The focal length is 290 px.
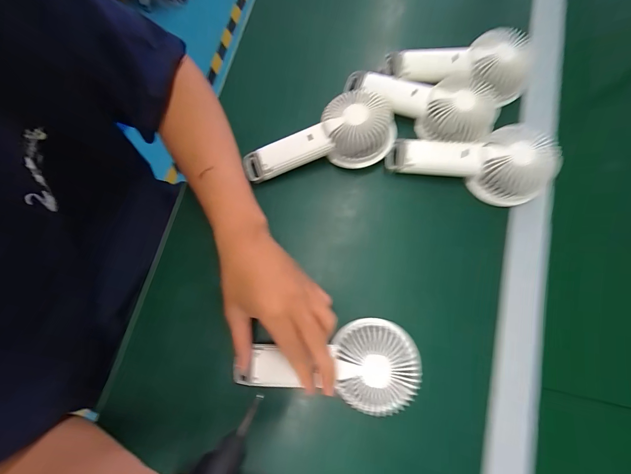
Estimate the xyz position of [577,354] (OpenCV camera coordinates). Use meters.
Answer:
(0.379, 0.170, 0.420)

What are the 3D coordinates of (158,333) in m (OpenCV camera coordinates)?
(-0.177, 0.109, 0.328)

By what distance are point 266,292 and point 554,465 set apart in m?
0.469

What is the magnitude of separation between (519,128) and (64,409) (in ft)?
1.819

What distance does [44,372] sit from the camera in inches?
10.86

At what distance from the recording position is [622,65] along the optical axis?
74.4cm

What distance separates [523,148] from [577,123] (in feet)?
2.684

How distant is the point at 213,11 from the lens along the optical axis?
4.189ft

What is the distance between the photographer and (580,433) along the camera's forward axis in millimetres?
398

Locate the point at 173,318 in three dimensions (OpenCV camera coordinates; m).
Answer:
(-0.162, 0.093, 0.334)

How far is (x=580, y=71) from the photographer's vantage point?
32.58 inches

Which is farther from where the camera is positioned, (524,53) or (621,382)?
(621,382)

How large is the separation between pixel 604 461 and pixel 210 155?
0.619 m

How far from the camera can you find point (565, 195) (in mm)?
371

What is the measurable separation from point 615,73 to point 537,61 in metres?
0.194

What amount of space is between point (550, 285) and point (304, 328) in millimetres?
392

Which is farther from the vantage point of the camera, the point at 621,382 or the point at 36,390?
the point at 621,382

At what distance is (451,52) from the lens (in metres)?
0.367

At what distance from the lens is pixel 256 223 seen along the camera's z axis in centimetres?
30.1

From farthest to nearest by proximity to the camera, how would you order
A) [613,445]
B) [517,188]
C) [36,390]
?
1. [613,445]
2. [517,188]
3. [36,390]

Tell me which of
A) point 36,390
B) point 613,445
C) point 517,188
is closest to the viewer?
point 36,390

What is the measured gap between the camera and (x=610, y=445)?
1.247 feet

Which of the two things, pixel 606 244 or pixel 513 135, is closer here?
pixel 513 135
